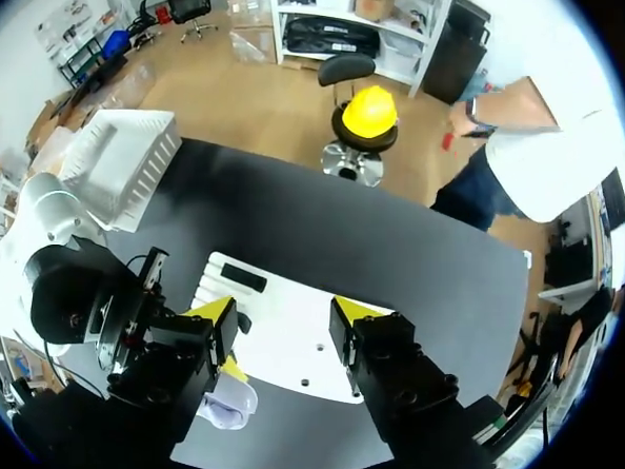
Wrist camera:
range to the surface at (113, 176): 13.7 inches
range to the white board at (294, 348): 11.3 inches
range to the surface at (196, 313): 3.5 inches
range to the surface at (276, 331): 11.5 inches
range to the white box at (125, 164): 14.0 inches
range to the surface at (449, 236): 13.8 inches
